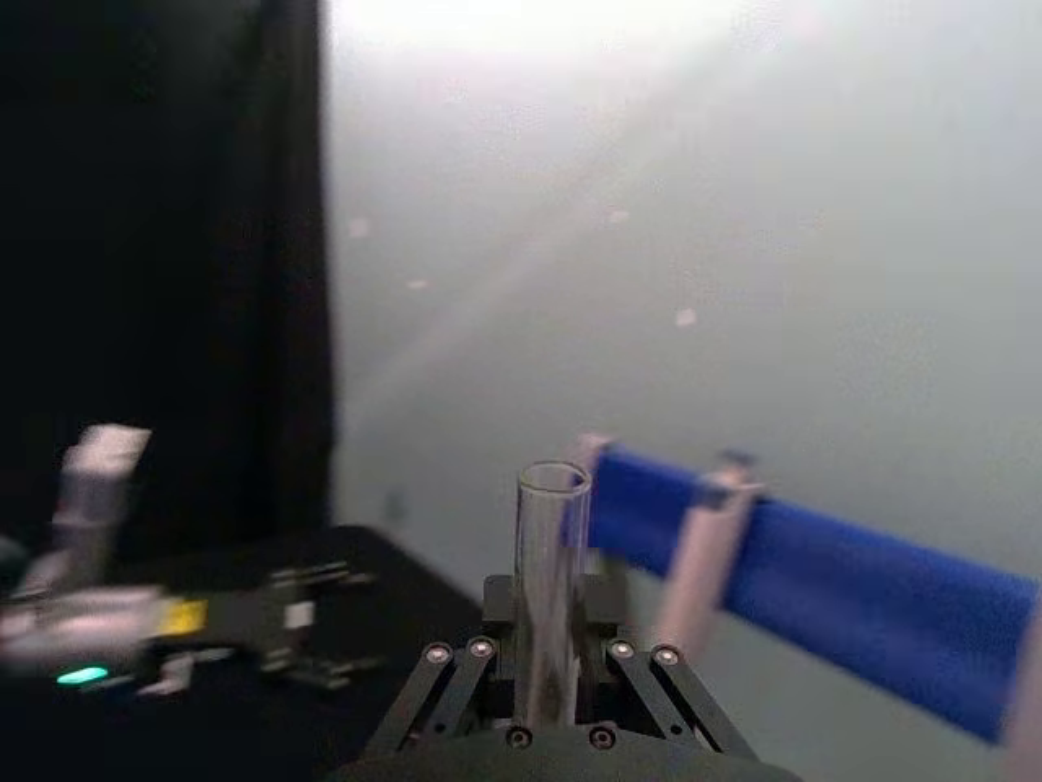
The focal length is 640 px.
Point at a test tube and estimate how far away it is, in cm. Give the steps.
Pixel: (544, 668)
Opposite edges: (514, 592), (581, 595)
Apparent size = sqrt((581 - 514)^2 + (595 - 592)^2) = 67 px
Physical size ≈ 1.5 cm
Depth = focal length * physical size / apparent size = 640 * 1.5 / 67 = 14.3 cm
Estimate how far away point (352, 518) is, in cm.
106.7
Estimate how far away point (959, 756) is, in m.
0.382
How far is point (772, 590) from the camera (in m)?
0.340
